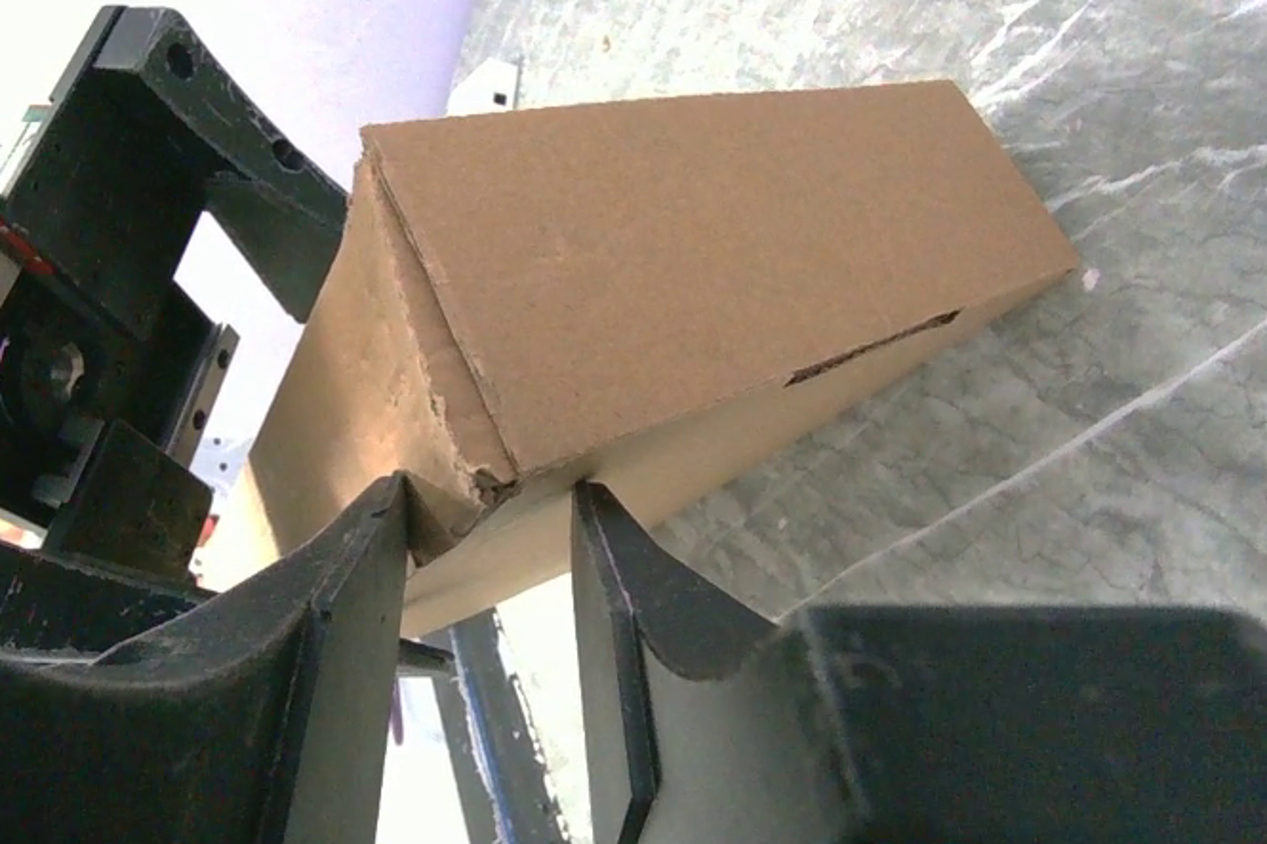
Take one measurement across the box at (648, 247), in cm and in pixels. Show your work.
Physical size: about 21.7 cm
Edge pixels: (243, 479), (938, 82)
Apparent size = sqrt((938 - 243)^2 + (479 - 82)^2) = 800 px
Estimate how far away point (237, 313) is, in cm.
87.8
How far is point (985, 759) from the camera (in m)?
0.03
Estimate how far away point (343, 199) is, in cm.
21.5
